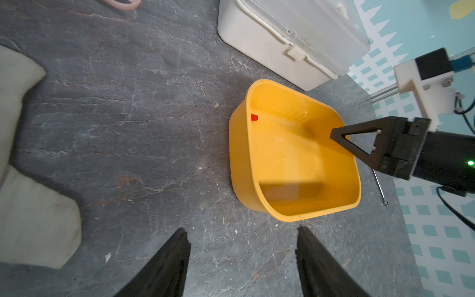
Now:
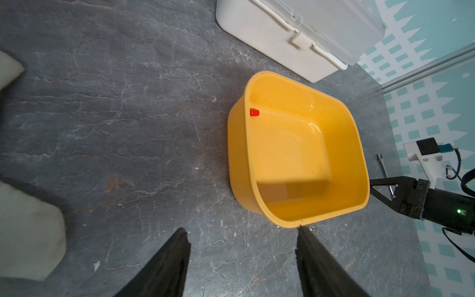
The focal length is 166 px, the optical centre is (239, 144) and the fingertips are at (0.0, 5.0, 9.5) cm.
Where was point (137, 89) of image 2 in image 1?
[146, 93]
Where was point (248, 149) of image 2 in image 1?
[249, 149]
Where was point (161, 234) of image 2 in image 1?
[167, 229]
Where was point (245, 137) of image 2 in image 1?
[247, 138]
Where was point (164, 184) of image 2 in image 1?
[170, 182]
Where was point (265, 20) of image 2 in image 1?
[263, 34]
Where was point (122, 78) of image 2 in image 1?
[133, 84]
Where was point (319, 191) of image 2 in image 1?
[314, 193]
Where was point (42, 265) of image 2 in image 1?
[60, 254]
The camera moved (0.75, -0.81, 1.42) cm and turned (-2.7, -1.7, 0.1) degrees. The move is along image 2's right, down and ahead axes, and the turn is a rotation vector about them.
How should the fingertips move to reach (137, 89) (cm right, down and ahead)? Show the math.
Same point in image 1: (146, 93)
Lens distortion: small
Without the rotation = (146, 93) rotated by (2.7, 1.7, -0.1) degrees = (151, 85)
Disparity in x = 151 - 137 = 14 px
Pixels from centre = 151 - 239 = -88 px
Depth = (focal length * move right - pixels from centre * move ahead) / disparity = (166 * 0.75 - (-88) * 1.42) / 14 = (124.5 - (-124.96)) / 14 = 249.46 / 14 = 17.8 cm
Right of the camera: about -11.0 cm
Down from the camera: about -5.5 cm
Offset = (right, down, depth) - fingertips = (-11.0, -5.5, 17.8) - (0.0, 5.0, 9.5) = (-11.0, -10.5, 8.3) cm
Between the fingers? no
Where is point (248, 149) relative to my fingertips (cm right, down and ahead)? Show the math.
Same point in image 1: (249, 149)
Lens distortion: small
Without the rotation = (249, 149) rotated by (2.7, 1.7, -0.1) degrees = (254, 141)
Disparity in y = 141 - 149 = -8 px, too small to triangulate
Depth: about 15.9 cm
Right of the camera = (x - centre x) * depth / focal length = (248 - 239) * 15.9 / 166 = 0.9 cm
Down from the camera = (y - centre y) * depth / focal length = (149 - 144) * 15.9 / 166 = 0.5 cm
Offset = (right, down, depth) - fingertips = (0.9, 0.5, 15.9) - (0.0, 5.0, 9.5) = (0.9, -4.5, 6.4) cm
Between the fingers? no
